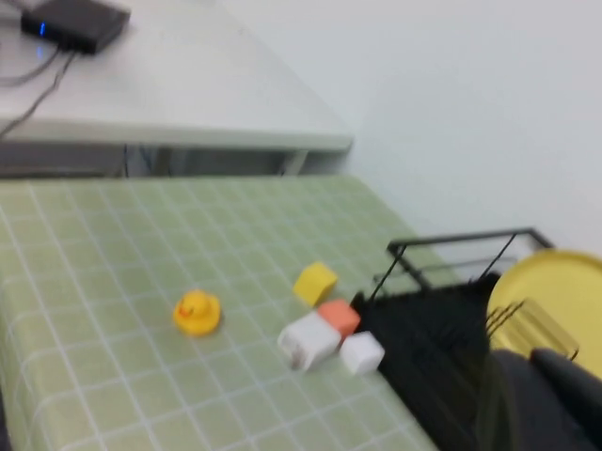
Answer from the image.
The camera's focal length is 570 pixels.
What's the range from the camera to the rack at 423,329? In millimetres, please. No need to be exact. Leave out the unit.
684
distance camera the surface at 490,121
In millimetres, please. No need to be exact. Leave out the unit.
851
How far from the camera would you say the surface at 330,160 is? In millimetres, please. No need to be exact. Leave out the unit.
1127
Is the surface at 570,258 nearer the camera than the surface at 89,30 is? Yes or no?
yes
